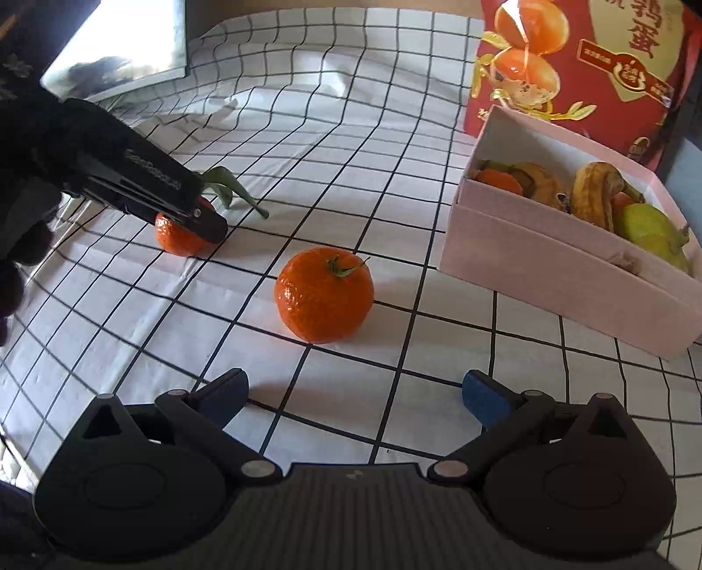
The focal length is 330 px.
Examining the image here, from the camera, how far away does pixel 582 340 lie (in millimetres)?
166

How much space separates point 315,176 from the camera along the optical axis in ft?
0.924

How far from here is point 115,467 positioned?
45 millimetres

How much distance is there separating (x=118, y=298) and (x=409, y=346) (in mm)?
199

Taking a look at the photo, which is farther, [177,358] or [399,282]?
[399,282]

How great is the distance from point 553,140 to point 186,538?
0.368m

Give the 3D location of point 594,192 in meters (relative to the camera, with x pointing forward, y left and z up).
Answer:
(0.189, -0.182, 0.078)

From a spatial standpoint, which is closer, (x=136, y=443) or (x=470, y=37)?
(x=136, y=443)

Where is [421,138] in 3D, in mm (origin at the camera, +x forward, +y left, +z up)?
(346, -79, 185)

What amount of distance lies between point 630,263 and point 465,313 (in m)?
0.104

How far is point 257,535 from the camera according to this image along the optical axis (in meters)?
0.039

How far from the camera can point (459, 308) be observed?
184mm

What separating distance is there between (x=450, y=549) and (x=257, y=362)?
140 mm

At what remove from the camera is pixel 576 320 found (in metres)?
0.174

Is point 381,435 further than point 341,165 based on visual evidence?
No

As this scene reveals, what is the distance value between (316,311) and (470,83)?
0.400 meters

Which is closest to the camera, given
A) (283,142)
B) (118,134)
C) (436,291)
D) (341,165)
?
(118,134)

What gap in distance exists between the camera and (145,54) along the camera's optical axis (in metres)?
0.301

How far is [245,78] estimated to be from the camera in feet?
1.274

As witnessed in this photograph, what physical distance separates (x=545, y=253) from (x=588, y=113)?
0.742 feet

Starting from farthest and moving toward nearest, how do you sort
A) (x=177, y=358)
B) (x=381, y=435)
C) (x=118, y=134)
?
(x=177, y=358) > (x=381, y=435) > (x=118, y=134)

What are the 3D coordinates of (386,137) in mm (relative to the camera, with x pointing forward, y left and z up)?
(344, -37, 182)

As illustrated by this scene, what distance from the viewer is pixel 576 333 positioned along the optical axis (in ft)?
0.557
